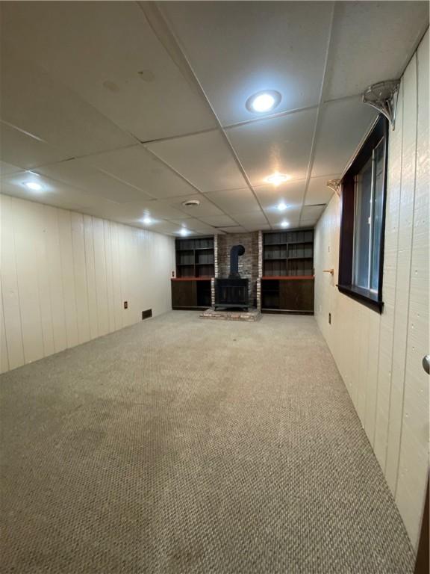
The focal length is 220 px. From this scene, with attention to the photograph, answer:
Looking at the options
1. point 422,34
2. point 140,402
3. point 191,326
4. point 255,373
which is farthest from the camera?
point 191,326

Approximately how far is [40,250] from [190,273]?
4.06 metres

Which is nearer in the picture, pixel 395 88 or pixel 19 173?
pixel 395 88

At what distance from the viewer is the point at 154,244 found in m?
5.51

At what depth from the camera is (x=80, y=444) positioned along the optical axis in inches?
58.5

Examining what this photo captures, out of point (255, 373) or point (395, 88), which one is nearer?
point (395, 88)

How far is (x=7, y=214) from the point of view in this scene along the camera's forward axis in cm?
259

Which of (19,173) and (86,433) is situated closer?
(86,433)

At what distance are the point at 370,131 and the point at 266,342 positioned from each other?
2.71 metres

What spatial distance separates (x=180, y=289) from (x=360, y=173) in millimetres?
4893

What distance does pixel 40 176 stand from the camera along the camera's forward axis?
214cm

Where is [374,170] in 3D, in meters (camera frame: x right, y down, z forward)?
(1.30, -0.95, 1.78)

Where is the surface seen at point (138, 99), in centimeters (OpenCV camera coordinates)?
(-41, -100, 117)

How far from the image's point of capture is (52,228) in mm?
3129

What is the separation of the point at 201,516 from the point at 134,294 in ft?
13.9

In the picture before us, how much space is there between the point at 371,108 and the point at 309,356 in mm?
2481

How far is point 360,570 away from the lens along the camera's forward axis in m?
0.85

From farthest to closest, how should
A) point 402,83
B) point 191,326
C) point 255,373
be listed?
point 191,326
point 255,373
point 402,83

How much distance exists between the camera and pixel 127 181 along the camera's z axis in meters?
2.30

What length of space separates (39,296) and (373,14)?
3821mm

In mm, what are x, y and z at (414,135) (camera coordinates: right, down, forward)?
(894, -677, 979)

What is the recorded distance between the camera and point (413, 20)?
0.81 m

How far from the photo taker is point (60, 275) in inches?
127
